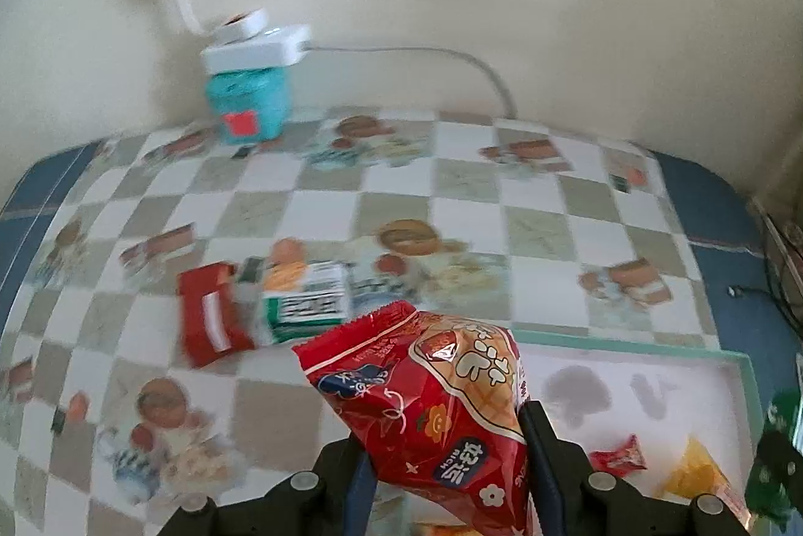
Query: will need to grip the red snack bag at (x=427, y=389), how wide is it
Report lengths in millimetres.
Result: about 47 millimetres
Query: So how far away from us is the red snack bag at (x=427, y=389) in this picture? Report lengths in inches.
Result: about 3.5 inches
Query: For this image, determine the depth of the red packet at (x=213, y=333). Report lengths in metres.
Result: about 0.226 metres
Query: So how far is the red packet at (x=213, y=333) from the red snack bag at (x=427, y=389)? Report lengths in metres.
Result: about 0.211 metres
